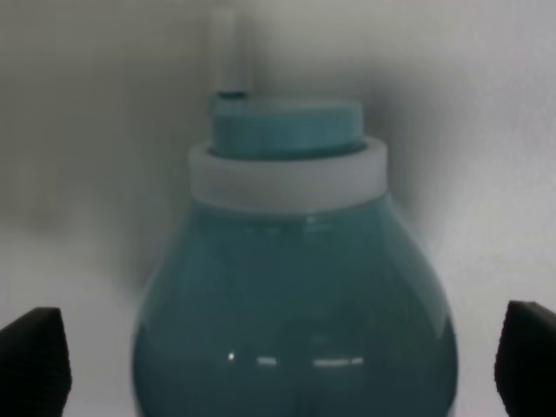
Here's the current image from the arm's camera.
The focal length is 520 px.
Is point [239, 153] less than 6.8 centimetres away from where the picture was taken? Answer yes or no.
No.
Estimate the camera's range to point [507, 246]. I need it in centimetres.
16.3 centimetres.
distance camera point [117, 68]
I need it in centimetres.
15.3 centimetres.
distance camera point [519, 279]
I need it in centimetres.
16.6 centimetres.
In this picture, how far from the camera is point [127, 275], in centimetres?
17.2 centimetres.
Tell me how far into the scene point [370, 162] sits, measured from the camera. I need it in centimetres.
15.4 centimetres.
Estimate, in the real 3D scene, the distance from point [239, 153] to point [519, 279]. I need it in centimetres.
9.6 centimetres.
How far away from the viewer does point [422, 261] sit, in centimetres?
16.1 centimetres.
